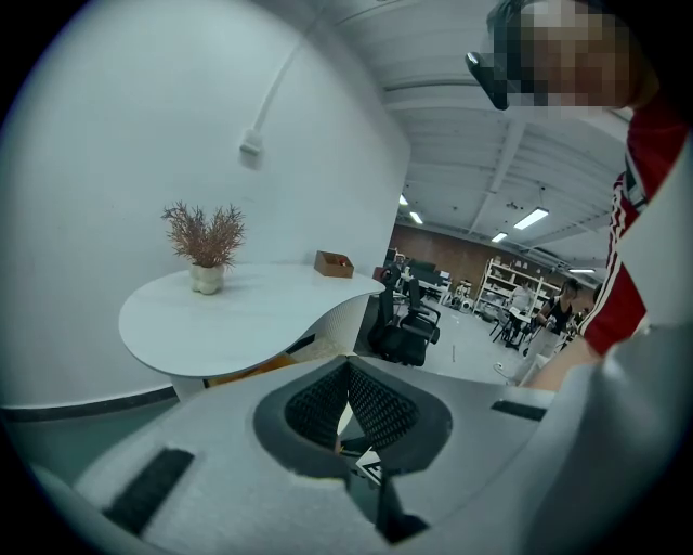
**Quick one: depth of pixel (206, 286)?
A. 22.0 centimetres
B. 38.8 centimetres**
B

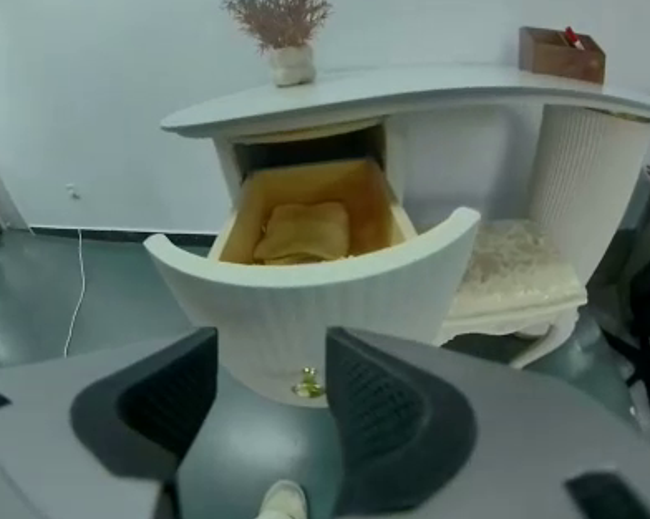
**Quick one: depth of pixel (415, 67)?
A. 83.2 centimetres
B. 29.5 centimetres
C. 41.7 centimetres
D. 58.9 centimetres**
D

